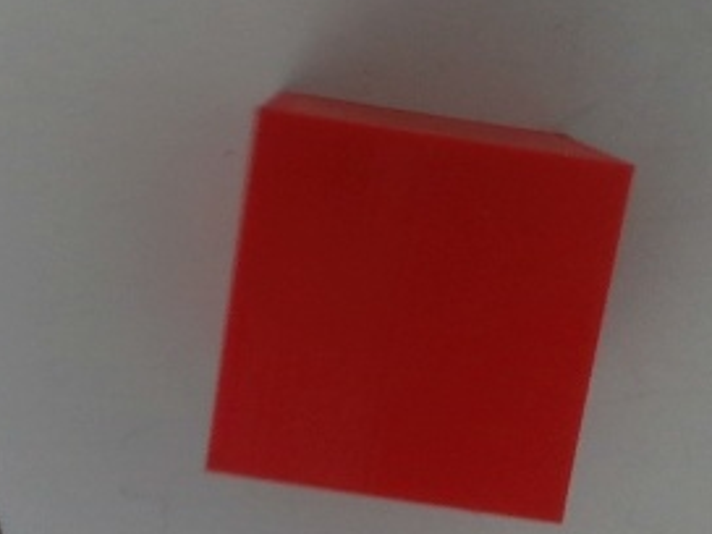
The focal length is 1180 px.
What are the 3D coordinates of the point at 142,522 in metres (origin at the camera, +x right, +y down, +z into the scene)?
(-0.038, 0.045, 0.208)

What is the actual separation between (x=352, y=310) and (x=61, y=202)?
6.9 cm

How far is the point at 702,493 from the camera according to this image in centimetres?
21.0

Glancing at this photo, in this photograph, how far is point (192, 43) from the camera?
19.4cm

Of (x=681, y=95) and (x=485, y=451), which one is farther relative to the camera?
(x=681, y=95)

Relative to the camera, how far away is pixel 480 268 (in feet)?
0.499

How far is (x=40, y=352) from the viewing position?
202mm

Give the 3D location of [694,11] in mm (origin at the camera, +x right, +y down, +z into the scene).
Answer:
(55, -41, 196)

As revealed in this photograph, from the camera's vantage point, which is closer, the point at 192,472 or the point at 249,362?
the point at 249,362

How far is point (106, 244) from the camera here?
199 millimetres

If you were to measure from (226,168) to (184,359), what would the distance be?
0.112 ft

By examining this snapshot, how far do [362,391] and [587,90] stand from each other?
0.073 m

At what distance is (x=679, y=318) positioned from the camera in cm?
20.5

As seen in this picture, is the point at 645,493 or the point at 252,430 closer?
the point at 252,430

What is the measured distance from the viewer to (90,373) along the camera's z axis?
0.203 m

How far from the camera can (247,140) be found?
19.7 cm

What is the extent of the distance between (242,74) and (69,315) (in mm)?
51

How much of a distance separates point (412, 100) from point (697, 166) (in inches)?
1.91

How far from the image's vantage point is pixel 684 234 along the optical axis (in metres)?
0.202

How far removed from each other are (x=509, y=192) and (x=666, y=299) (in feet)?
0.211

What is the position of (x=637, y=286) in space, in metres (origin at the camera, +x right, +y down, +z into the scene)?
(0.047, 0.003, 0.203)
